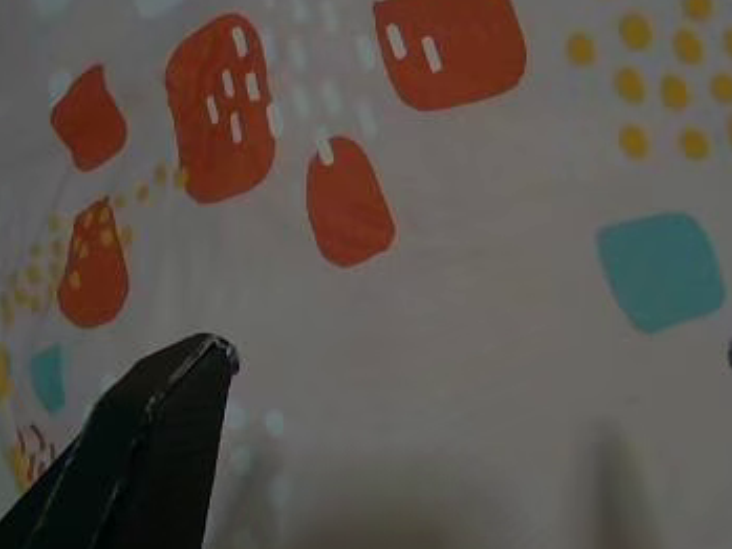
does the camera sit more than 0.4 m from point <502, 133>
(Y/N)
N
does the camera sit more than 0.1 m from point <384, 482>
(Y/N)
Y
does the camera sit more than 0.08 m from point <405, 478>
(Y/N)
Y
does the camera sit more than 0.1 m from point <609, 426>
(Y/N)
Y
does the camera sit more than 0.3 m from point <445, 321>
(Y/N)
N
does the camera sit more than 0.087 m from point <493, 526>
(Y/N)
Y
